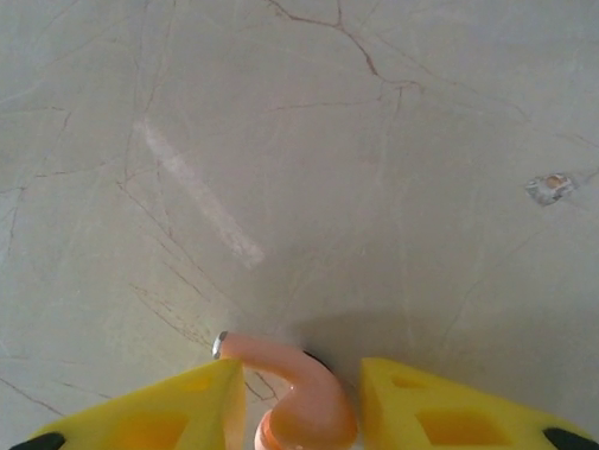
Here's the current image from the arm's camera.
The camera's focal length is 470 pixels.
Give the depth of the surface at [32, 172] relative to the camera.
Its depth is about 10.6 cm.

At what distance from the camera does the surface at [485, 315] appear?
Close to 8.7 cm.

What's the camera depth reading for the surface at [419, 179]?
It's about 8.6 cm away.

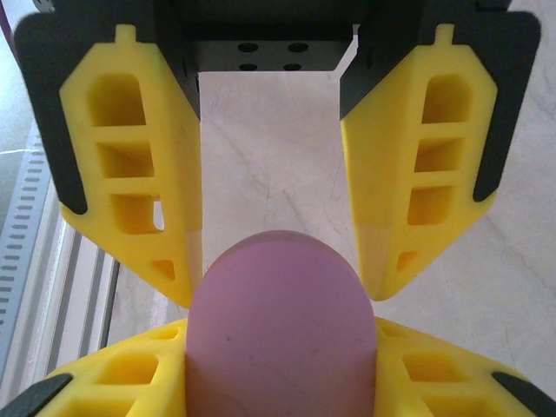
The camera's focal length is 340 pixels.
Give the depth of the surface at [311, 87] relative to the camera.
Its depth is about 40.2 cm.

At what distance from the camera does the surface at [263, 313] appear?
Close to 6.8 cm.

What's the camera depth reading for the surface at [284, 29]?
It's about 10.0 cm away.

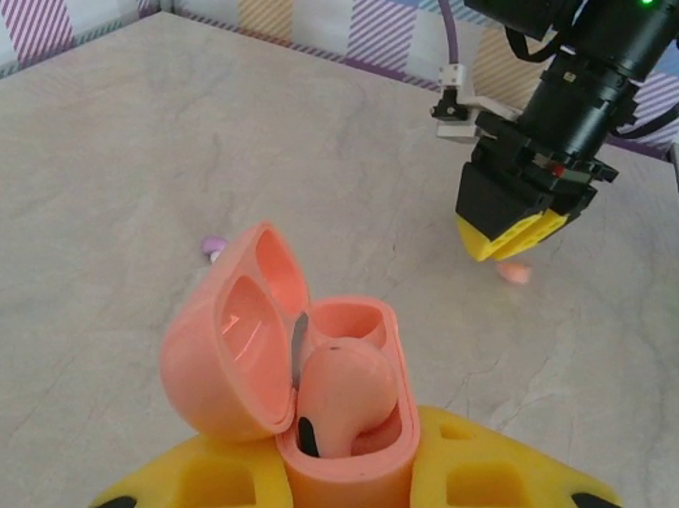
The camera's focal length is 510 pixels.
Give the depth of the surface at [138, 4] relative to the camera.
Its depth is about 73.6 cm.

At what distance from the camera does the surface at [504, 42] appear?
Close to 62.8 cm.

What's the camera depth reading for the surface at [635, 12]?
It's about 28.6 cm away.

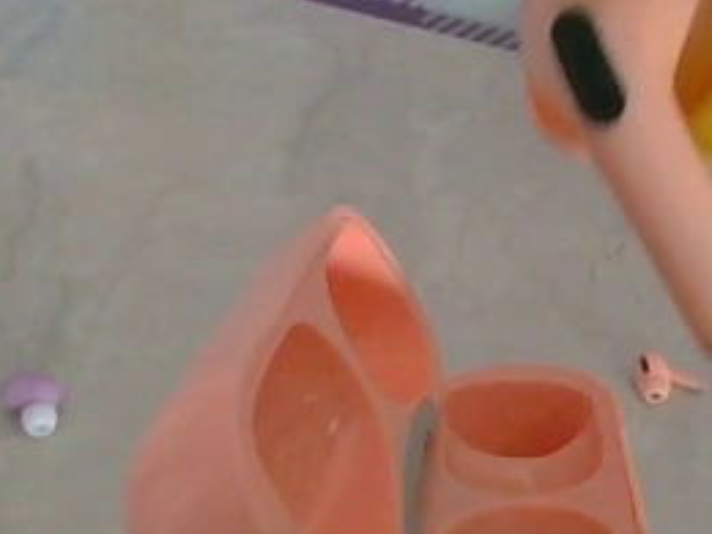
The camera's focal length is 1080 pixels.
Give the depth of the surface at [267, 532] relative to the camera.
Its depth is about 6.4 cm.

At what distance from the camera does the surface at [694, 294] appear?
Close to 6.7 cm.

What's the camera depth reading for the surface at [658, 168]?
It's about 6.5 cm away.

